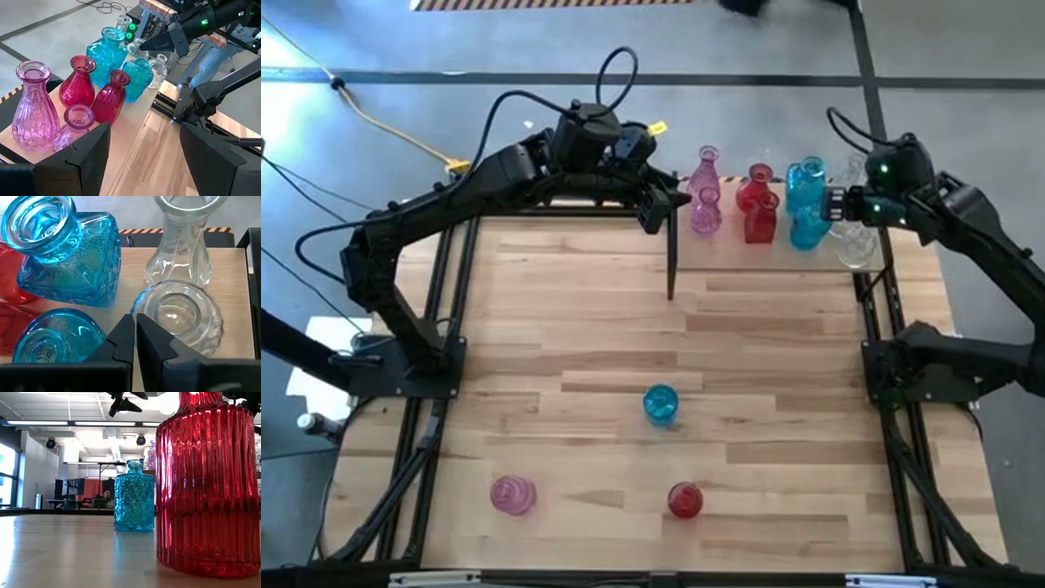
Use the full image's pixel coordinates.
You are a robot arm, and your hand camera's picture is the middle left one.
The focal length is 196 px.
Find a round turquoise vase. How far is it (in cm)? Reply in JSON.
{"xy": [55, 339], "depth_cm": 12.0}
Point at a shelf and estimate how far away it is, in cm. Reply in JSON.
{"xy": [230, 300], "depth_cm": 19.3}
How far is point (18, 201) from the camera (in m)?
0.118
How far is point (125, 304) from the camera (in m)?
0.215
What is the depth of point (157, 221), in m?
1.438
